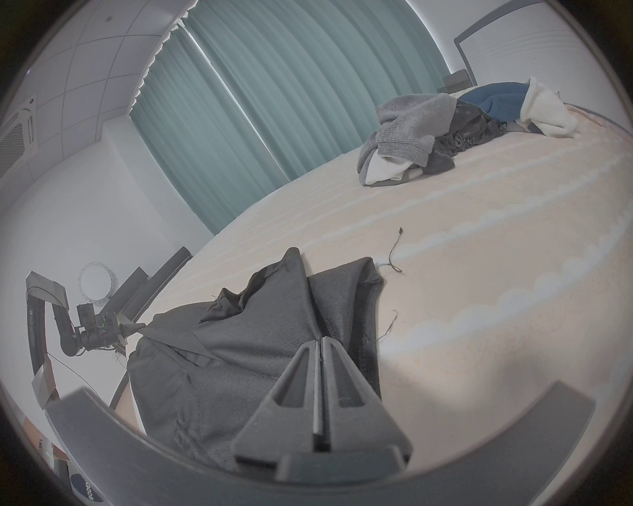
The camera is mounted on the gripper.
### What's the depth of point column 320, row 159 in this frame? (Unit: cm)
Depth: 139.5 cm.

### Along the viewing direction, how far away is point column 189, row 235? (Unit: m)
Roughly 2.083 m.

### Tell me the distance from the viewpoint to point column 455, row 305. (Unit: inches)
The depth is 3.3 in.

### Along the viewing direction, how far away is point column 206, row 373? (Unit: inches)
I'd estimate 5.0 in.

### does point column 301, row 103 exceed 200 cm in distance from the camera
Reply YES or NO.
NO

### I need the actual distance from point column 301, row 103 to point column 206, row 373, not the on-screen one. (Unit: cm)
Roughly 166.2 cm.

